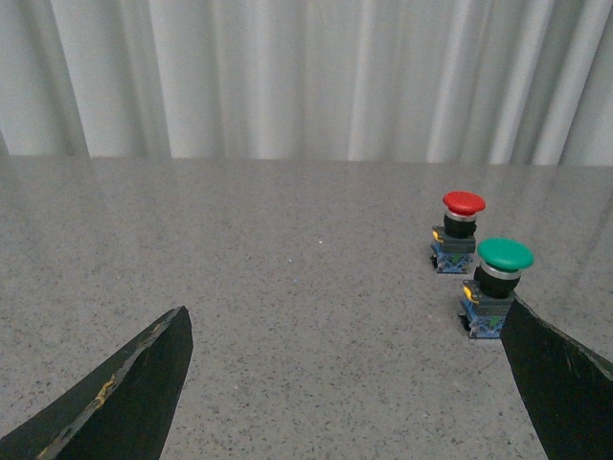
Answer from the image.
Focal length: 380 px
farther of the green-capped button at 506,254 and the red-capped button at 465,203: The red-capped button
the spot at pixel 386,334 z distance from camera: 30.5 centimeters
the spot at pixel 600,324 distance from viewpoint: 32.0 centimeters
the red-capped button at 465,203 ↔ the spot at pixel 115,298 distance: 32.8 centimeters
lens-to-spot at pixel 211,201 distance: 51.7 centimeters
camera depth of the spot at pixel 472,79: 62.5 centimeters
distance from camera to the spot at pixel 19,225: 45.7 centimeters
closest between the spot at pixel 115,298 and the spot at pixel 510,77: The spot at pixel 115,298
